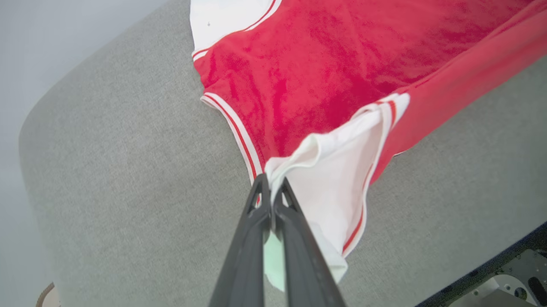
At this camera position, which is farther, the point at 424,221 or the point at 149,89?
the point at 149,89

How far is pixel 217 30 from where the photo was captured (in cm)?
28.6

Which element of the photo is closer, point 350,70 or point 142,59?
point 350,70

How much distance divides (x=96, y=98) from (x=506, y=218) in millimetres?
549

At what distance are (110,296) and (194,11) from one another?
15.92 inches

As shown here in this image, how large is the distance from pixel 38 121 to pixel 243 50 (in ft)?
1.253

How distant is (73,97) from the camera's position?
13.02 inches

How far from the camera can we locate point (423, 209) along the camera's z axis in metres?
0.217

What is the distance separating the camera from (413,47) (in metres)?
0.232

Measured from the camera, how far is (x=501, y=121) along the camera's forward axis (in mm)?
214

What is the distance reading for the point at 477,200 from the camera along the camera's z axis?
0.213m

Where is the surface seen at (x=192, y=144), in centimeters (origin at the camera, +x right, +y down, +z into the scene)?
(-10.0, -1.1, 26.2)

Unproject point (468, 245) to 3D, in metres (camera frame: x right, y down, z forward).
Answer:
(0.203, 0.097, 0.214)

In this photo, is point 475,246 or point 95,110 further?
point 95,110

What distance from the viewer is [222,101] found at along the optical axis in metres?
0.258

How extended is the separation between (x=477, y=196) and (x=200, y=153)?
30.7 centimetres

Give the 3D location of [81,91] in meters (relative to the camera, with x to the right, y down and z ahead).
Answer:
(-0.312, -0.101, 0.328)

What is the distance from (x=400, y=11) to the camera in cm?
24.3

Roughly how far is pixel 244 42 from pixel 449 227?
12.39 inches

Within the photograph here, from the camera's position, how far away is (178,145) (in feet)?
0.872

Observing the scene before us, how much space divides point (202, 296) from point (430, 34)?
0.394 m
